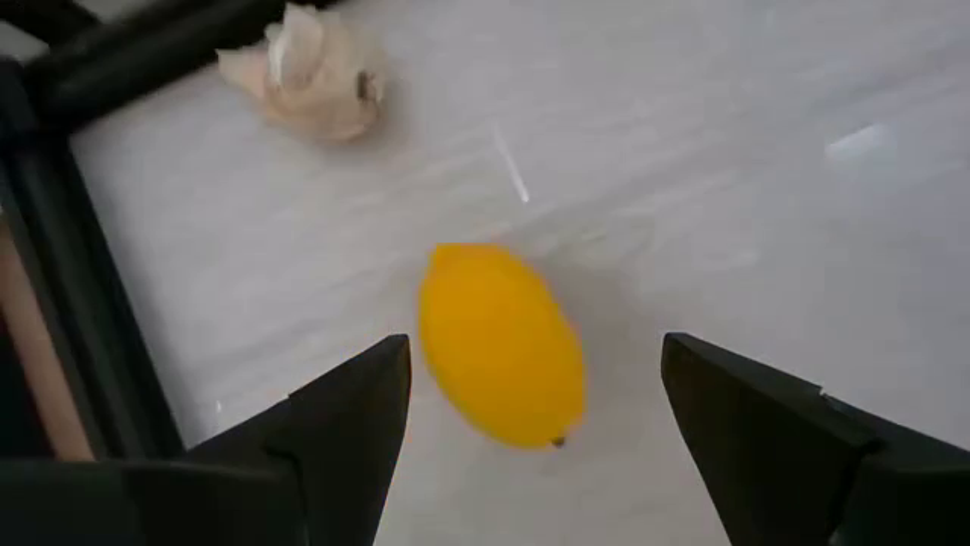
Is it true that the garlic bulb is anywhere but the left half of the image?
no

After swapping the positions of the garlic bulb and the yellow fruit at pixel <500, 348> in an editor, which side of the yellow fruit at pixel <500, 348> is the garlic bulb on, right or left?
right

